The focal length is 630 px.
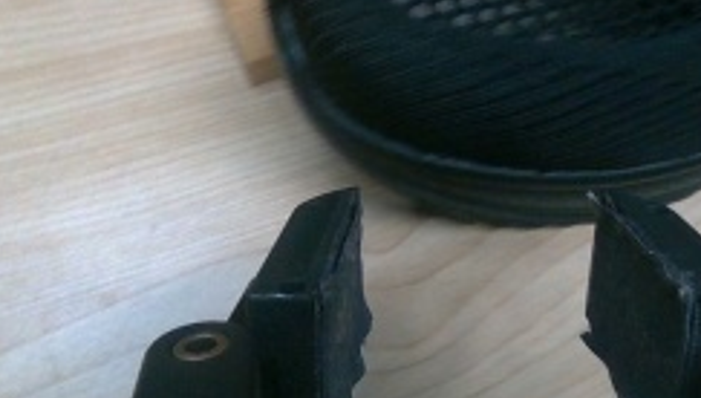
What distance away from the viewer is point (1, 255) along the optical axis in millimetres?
161

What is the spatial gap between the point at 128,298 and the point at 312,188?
52mm

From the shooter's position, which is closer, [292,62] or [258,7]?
[292,62]

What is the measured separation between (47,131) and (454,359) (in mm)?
123

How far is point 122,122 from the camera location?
0.178 metres

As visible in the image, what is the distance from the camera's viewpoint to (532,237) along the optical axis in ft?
0.526

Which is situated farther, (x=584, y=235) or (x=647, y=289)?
(x=584, y=235)

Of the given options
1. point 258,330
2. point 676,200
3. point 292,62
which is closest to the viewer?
point 258,330

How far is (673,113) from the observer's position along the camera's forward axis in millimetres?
124

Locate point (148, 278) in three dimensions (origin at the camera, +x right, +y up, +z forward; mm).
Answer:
(-48, -19, 157)

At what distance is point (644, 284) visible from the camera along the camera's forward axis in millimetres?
82

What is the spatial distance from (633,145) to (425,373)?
0.069 meters

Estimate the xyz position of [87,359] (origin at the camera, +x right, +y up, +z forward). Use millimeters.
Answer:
(-59, -37, 148)

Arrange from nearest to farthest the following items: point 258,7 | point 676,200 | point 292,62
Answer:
1. point 292,62
2. point 676,200
3. point 258,7

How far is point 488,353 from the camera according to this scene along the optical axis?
0.146m

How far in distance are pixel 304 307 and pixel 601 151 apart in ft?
0.273

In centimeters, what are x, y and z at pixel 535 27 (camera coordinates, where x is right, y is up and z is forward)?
(3.5, 3.3, 11.8)

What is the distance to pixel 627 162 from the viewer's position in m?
0.132

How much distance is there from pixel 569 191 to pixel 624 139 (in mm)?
18

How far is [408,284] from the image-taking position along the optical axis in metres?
0.155

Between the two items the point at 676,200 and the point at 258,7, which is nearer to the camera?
the point at 676,200

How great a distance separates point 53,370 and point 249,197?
60 mm

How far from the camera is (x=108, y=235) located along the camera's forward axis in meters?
0.163
